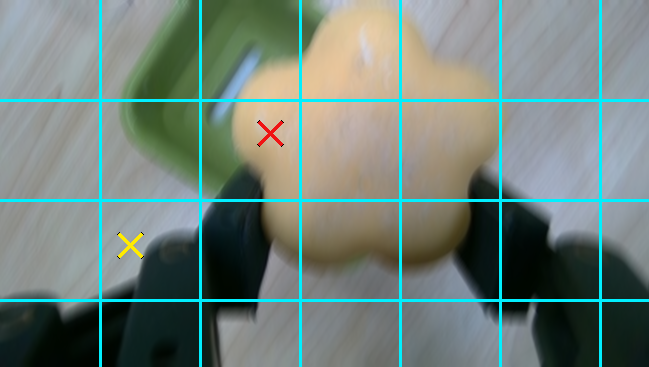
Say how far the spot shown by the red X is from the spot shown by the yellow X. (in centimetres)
about 15.4 cm

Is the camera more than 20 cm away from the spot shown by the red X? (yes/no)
no

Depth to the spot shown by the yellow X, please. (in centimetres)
about 17.9 cm

